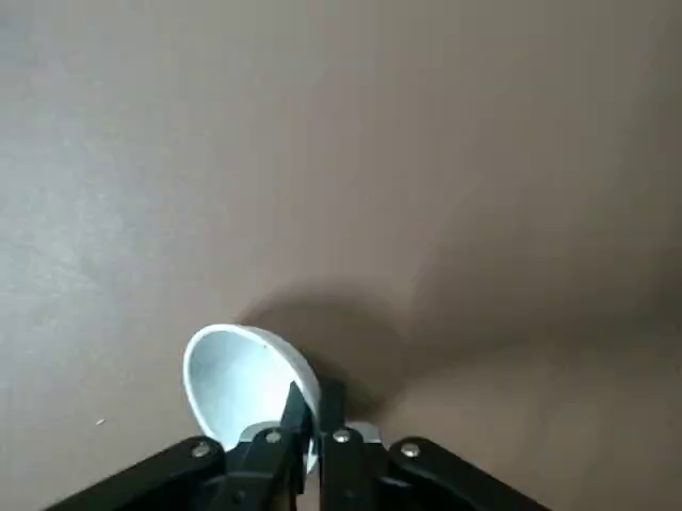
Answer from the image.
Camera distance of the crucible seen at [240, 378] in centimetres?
17.0 cm

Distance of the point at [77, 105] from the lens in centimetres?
15.5 cm

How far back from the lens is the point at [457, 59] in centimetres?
13.6 cm

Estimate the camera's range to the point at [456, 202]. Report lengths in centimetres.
14.7 cm

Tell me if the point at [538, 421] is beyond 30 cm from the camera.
no

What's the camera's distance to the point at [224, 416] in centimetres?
16.9 cm

